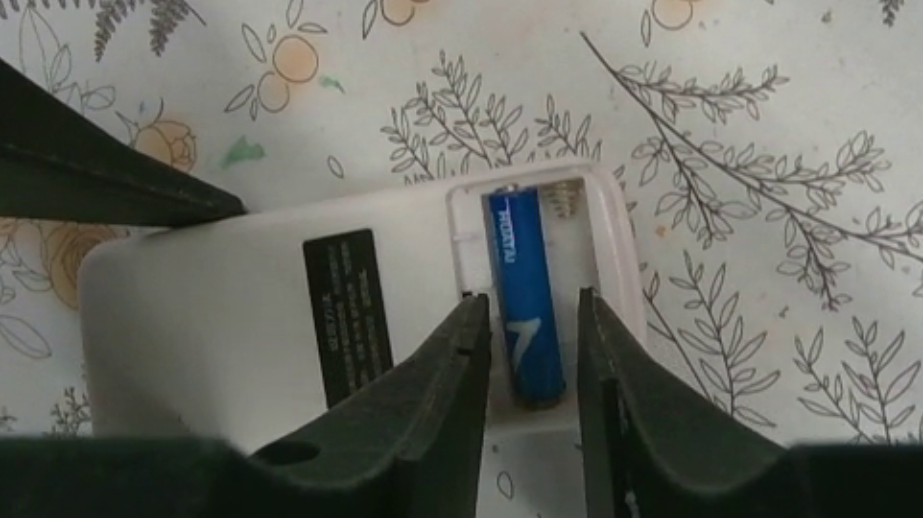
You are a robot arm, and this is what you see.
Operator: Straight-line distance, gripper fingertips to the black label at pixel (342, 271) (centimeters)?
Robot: 4.2 cm
